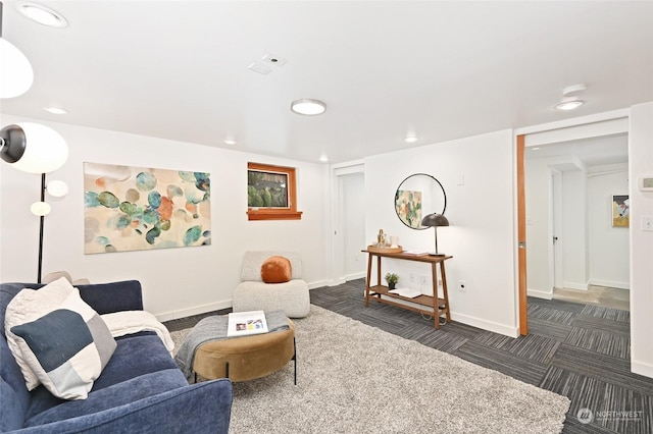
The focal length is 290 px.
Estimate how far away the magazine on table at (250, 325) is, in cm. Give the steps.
Edge pixels: (227, 325), (267, 321)
Physical span ≈ 31.8 cm
Span in the image = sqrt((267 - 227)^2 + (325 - 321)^2) = 40 px
Distance from the camera = focal length * physical span / span in the image = 290 * 31.8 / 40 = 230.6 cm
